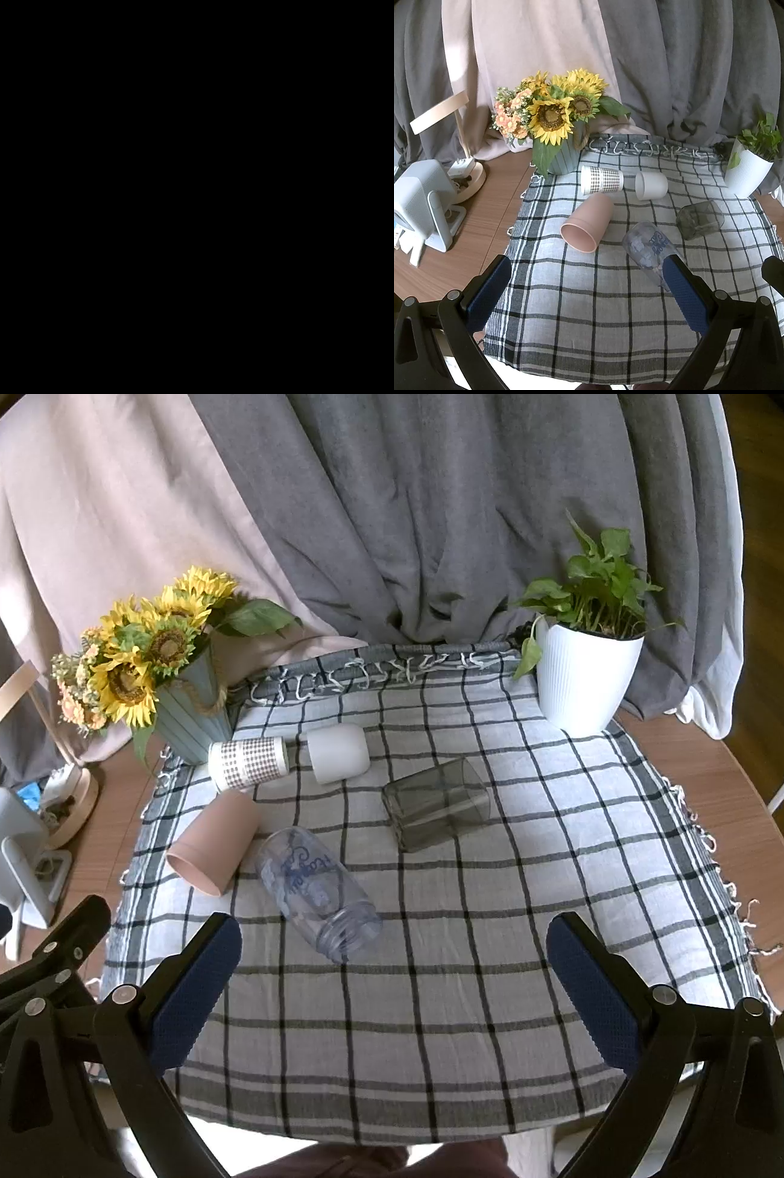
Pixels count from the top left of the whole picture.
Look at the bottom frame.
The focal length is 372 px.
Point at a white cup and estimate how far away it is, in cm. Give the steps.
Position in the image: (336, 755)
Edges: (310, 759), (367, 746)
Size in the image = √((367 - 310)² + (759 - 746)²) = 58 px
True size ≈ 6.6 cm
Distance = focal length · true size / size in the image = 372 · 6.6 / 58 = 42.3 cm
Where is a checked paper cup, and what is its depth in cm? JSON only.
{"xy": [247, 759], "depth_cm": 42.3}
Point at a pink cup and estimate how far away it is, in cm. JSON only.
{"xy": [214, 842], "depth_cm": 34.1}
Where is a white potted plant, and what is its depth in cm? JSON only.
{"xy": [590, 666], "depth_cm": 35.3}
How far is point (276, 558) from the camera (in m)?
0.470
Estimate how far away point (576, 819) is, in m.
0.365
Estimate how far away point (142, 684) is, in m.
0.312
